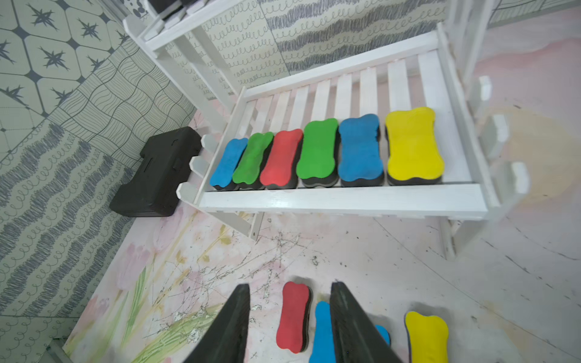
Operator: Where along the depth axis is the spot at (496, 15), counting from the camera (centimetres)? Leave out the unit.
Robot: 39.0
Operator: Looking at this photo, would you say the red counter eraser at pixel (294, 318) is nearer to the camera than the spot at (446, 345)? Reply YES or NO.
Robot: NO
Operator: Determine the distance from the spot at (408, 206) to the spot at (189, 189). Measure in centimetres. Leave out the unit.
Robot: 23.3
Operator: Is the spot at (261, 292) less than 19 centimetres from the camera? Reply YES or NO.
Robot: NO
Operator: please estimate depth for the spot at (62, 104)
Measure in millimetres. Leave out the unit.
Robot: 472
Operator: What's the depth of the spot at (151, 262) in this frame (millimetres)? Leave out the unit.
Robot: 452
